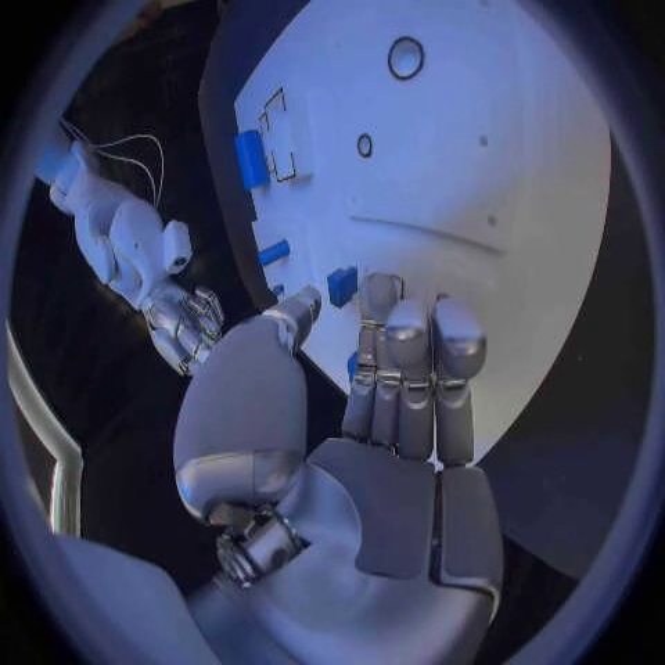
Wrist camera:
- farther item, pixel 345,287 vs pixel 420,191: pixel 345,287
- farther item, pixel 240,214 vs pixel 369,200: pixel 240,214
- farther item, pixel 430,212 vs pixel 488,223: pixel 430,212
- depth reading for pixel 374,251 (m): 0.132
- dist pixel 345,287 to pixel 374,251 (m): 0.031
